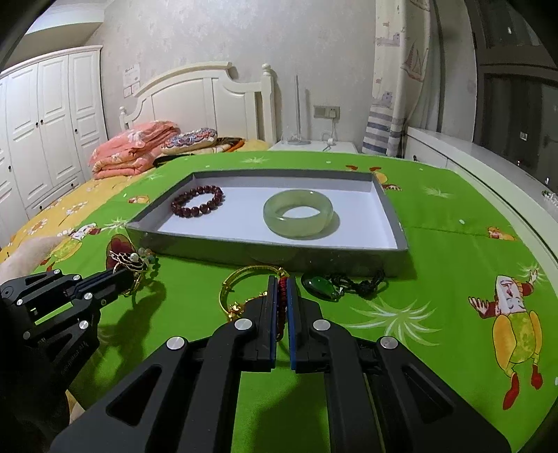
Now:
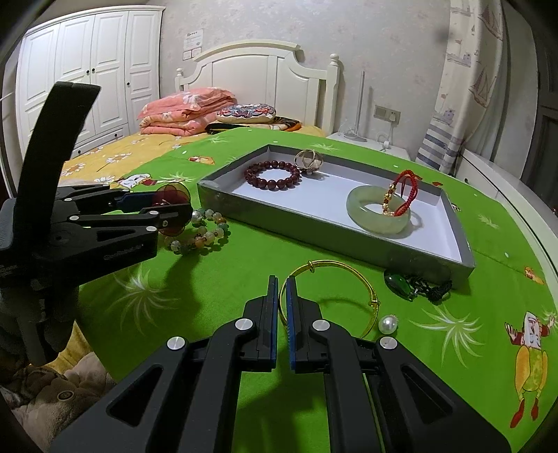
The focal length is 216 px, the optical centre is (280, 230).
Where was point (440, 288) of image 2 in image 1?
[371, 280]
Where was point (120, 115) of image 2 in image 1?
[73, 163]
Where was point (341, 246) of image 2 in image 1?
[252, 260]
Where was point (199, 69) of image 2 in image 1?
[140, 104]
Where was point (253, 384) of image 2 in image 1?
hidden
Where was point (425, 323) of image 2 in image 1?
[357, 322]
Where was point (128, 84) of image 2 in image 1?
[76, 130]
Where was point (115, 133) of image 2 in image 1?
[71, 183]
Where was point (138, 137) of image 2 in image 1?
[93, 183]
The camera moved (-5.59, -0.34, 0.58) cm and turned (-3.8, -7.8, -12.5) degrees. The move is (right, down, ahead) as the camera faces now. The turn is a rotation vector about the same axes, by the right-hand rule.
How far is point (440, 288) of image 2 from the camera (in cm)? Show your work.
Match in image 1: (371, 280)
Lens distortion: too large to triangulate
Depth ≈ 14.6 cm
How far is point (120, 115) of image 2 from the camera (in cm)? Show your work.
Match in image 1: (73, 163)
Lens distortion: too large to triangulate
Depth ≈ 152.6 cm
